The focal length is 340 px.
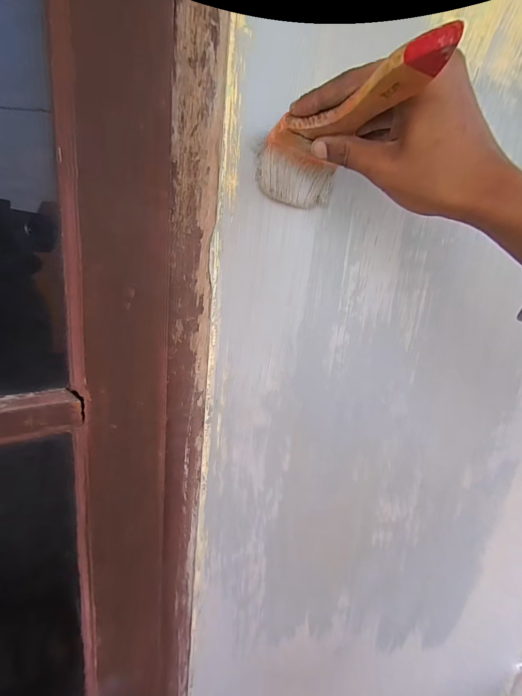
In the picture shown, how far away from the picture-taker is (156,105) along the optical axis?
230 millimetres

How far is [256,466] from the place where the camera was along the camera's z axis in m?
0.381

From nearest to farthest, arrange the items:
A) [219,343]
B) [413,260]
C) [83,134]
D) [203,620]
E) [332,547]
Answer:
[83,134], [219,343], [413,260], [203,620], [332,547]

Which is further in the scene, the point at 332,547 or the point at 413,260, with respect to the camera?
the point at 332,547

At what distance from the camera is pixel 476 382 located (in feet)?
1.379

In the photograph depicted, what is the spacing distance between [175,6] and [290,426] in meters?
0.365

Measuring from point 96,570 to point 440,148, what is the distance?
0.406 meters

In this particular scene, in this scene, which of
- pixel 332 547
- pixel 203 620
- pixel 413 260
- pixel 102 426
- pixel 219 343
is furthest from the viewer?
pixel 332 547

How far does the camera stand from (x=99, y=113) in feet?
0.689

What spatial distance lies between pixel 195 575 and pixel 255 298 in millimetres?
313

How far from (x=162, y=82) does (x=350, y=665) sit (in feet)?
2.531

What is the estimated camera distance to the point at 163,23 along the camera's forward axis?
0.721ft

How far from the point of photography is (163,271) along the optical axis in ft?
0.860

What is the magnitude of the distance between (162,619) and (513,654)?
679mm

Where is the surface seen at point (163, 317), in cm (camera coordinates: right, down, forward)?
(-7.8, -2.4, 27.1)

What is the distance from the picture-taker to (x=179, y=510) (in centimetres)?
34.3

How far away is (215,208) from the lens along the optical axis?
28.1 cm

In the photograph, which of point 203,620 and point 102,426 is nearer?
point 102,426

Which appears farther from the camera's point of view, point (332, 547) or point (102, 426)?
point (332, 547)

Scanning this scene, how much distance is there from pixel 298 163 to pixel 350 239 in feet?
0.297

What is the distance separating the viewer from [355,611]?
19.75 inches

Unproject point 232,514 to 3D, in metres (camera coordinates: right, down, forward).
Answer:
(-0.031, 0.186, 0.380)

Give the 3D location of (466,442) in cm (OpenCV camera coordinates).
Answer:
(26.6, 12.2, 44.1)
